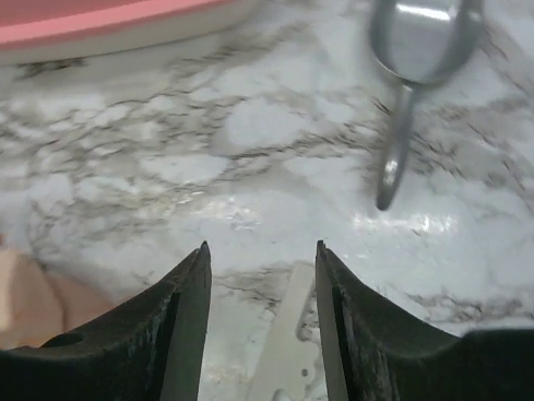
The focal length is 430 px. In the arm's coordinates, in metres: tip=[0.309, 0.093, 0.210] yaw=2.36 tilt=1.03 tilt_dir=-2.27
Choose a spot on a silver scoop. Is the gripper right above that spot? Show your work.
Silver scoop: at (426, 25)
Where the gripper would land: (306, 265)
Gap right in the image ≈ 0.102 m
Gap up in the image ≈ 0.190 m
Image right, in the arm's axes = (cos(yaw), sin(yaw)) = (cos(2.36), sin(2.36)) = (-0.710, 0.704)
Image up, in the arm's axes = (-sin(yaw), cos(yaw)) = (-0.704, -0.710)
Move = gap right × image right + gap up × image up = 0.102 × (-0.710, 0.704) + 0.190 × (-0.704, -0.710) = (-0.206, -0.063) m
New position = tip + move = (0.309, 0.093) + (-0.206, -0.063) = (0.103, 0.030) m
Length of the move = √((-0.206)² + (-0.063)²) = 0.215 m
Lined up (within 0.02 m)? 0.215 ≥ 0.02, so no
